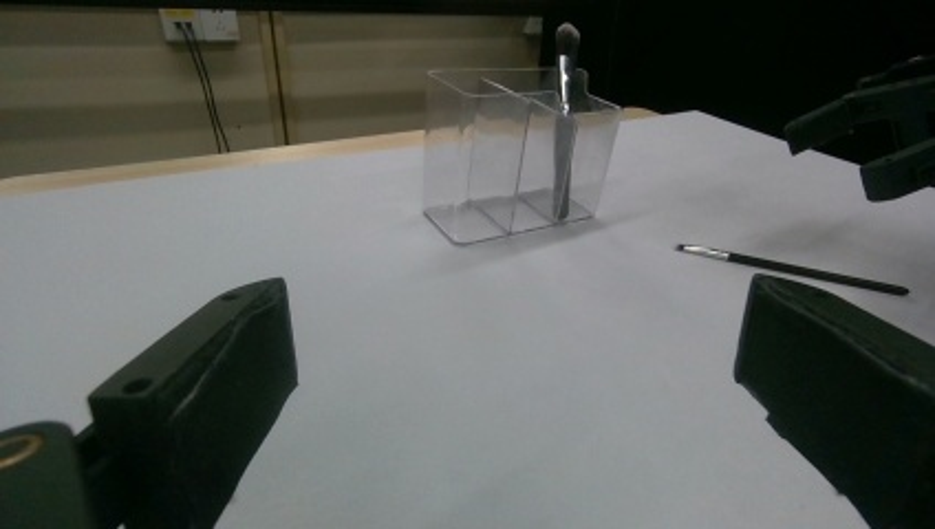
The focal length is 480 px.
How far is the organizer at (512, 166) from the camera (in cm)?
32.7
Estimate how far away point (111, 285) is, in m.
0.26
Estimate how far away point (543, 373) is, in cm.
23.3
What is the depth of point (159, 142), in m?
1.26
